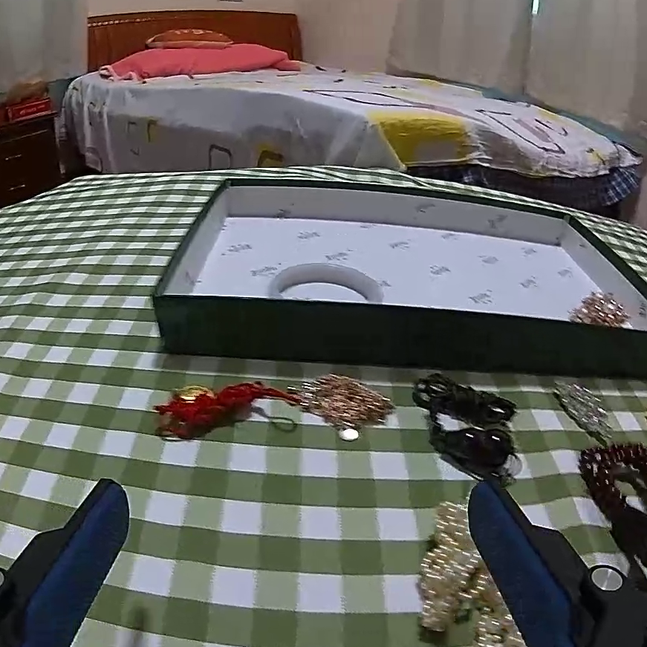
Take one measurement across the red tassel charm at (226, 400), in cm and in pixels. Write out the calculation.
Actual span ~ 5.2 cm
Endpoints: (160, 421), (269, 387)
Span in the image = sqrt((269 - 160)**2 + (421 - 387)**2) = 114 px
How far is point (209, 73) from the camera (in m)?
1.75
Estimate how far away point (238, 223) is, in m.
0.38
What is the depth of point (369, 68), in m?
2.15
